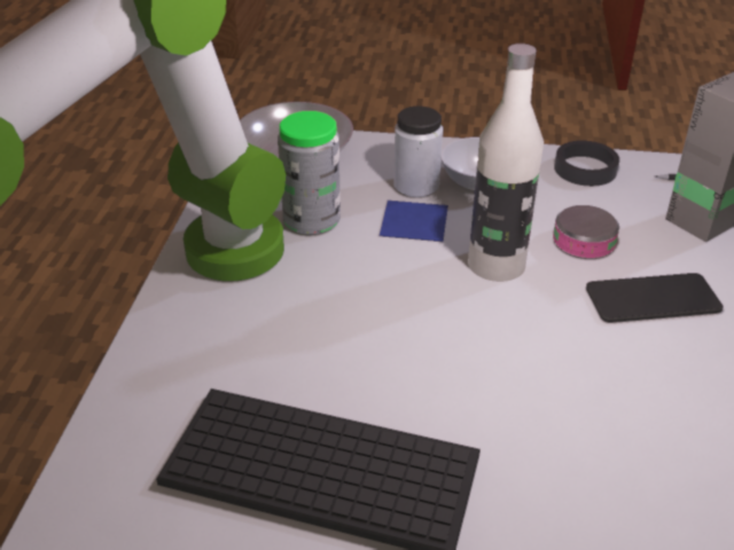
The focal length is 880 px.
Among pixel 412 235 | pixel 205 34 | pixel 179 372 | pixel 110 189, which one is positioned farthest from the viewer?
pixel 110 189

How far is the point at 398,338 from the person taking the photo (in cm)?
104.7

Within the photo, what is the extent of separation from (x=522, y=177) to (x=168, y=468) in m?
0.516

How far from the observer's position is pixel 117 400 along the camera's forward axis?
96.7cm

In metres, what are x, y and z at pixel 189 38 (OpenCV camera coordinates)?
(-0.180, -0.241, 0.893)

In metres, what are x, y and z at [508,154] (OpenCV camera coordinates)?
(0.164, -0.140, 1.016)

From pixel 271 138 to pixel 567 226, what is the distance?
0.507m

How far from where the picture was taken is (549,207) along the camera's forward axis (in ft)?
4.148

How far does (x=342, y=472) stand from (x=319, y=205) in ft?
1.393

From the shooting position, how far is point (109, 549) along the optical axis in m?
0.819

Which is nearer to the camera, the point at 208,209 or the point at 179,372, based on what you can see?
the point at 179,372

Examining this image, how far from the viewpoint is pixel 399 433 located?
35.90 inches

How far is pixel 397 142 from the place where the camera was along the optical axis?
4.079 ft

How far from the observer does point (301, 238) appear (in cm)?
120.4

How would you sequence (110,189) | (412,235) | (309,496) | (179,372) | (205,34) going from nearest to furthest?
(309,496), (205,34), (179,372), (412,235), (110,189)

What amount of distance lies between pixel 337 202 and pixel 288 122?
130mm

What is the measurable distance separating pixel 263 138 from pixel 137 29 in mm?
544

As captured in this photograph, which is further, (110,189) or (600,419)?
(110,189)

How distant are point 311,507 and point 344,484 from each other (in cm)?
4.0

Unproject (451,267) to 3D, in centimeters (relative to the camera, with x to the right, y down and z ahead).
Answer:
(11.1, -1.0, 115.5)

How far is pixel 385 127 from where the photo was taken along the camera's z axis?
2.709 m

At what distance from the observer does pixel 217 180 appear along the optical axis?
104.9 cm

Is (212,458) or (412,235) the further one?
(412,235)
